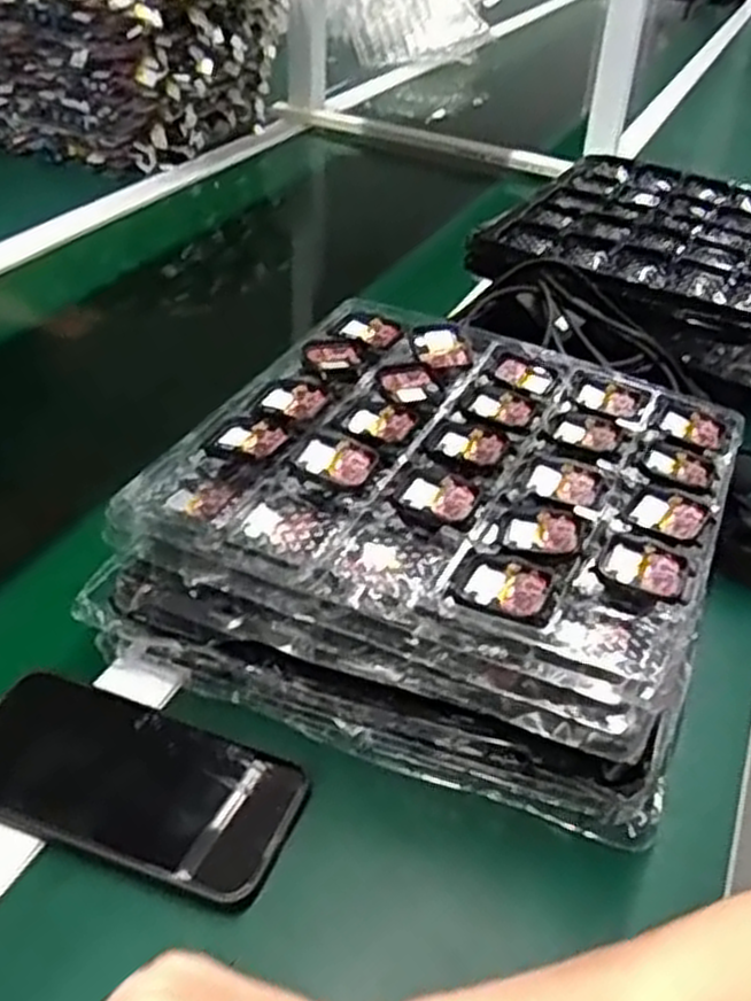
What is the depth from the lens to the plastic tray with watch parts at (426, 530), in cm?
52.6
